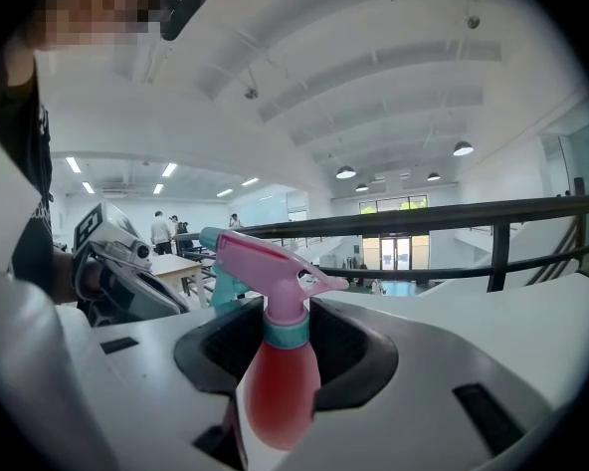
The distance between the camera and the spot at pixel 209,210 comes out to 633 cm.
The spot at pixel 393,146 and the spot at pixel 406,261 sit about 481 cm from each other.
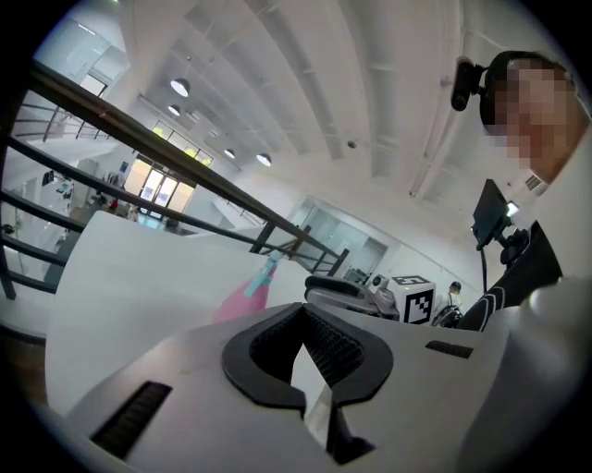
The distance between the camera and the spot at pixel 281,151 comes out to 544 cm.
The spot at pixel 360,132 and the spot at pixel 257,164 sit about 467 cm from each other.
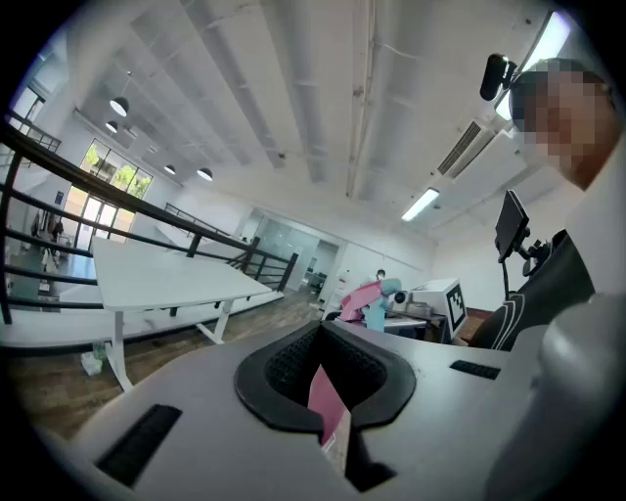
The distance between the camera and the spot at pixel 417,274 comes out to 370 cm.
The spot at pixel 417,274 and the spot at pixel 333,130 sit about 419 cm from each other.
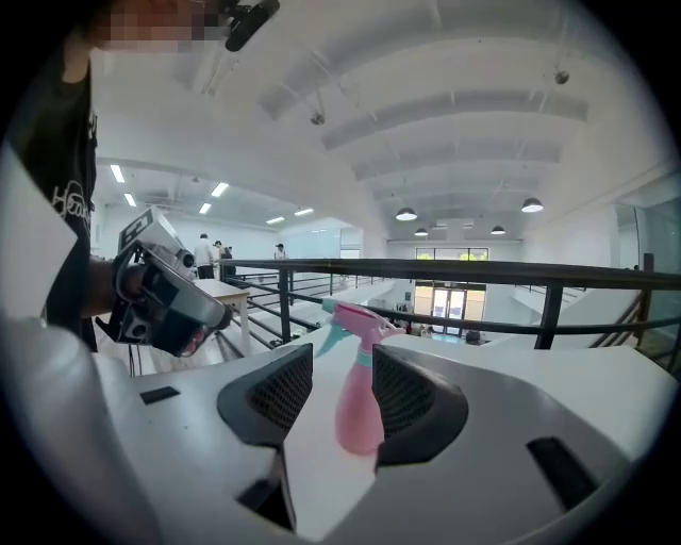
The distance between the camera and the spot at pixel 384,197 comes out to 534 cm.
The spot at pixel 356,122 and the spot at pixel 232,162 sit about 243 cm from each other.
